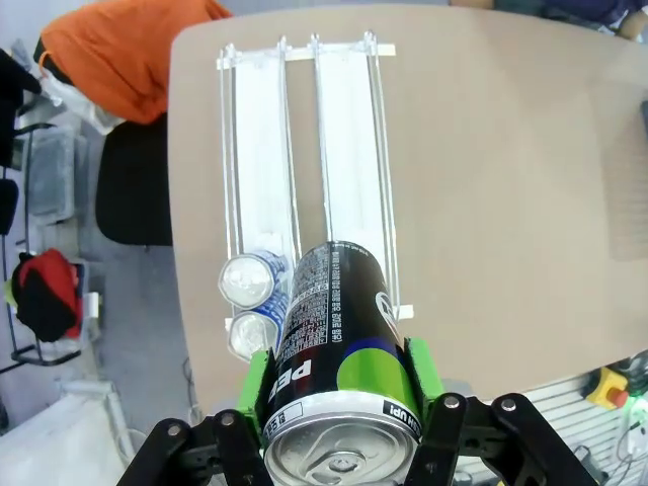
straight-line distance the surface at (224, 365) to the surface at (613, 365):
0.768 metres
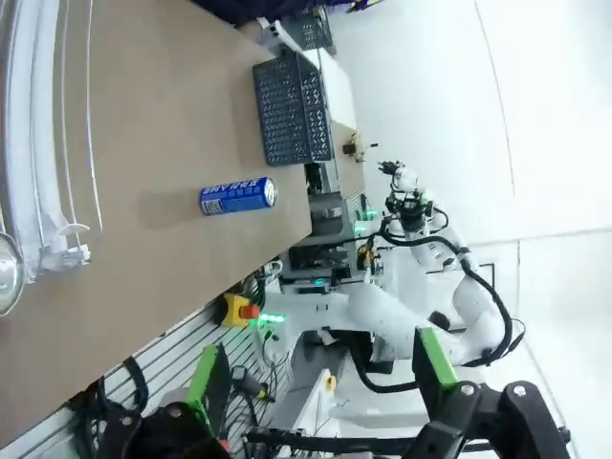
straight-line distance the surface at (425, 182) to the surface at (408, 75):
1.742 metres
